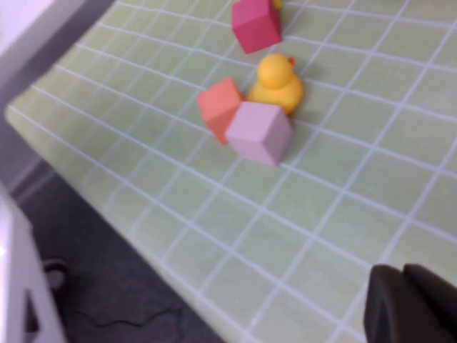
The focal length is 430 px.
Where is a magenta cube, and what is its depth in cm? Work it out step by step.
Location: (255, 25)
Opposite edges: (231, 26), (280, 26)
Size in the image = 280 - 231 = 49 px
Actual size ~ 4.9 cm
Depth = focal length * actual size / size in the image = 430 * 4.9 / 49 = 43.0 cm
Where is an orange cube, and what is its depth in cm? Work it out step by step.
Location: (220, 107)
Opposite edges: (206, 122), (243, 99)
Size in the image = sqrt((243 - 206)**2 + (122 - 99)**2) = 44 px
Actual size ~ 3.7 cm
Depth = focal length * actual size / size in the image = 430 * 3.7 / 44 = 36.2 cm
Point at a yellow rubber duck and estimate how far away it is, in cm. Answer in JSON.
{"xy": [278, 85], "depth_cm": 35.5}
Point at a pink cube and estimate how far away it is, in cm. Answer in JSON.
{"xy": [259, 131], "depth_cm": 32.9}
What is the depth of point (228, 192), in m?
0.36
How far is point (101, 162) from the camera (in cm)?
44.4
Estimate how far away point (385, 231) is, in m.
0.29
